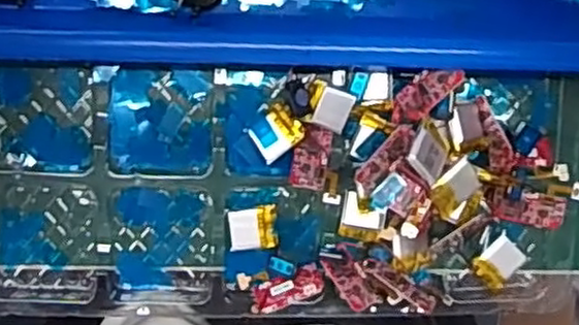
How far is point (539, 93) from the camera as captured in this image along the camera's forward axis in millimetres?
328

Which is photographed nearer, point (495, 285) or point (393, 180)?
point (393, 180)

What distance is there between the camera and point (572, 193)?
0.317 m

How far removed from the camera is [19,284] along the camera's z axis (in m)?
0.317

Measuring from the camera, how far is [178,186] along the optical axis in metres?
0.315

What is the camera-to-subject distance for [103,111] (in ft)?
1.021

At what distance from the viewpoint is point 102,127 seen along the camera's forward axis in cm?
31.0

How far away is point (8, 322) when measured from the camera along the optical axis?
1.630 feet

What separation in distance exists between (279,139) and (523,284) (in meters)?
0.134

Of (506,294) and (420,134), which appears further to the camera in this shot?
(506,294)

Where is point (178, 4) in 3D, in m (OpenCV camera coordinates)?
(-0.043, -0.061, 0.285)

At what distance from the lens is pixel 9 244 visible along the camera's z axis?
0.316m

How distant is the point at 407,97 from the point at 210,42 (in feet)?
0.275

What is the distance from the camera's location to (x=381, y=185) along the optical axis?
11.84 inches

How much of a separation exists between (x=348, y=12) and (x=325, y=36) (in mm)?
13

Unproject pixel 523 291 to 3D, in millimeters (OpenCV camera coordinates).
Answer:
(106, 58, 334)

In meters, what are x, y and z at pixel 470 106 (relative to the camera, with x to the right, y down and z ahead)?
(0.076, -0.024, 0.313)

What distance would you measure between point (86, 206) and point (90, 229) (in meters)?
0.010

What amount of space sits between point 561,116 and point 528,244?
6.0cm

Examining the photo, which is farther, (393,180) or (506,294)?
(506,294)

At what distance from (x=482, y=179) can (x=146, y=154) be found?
0.141 metres
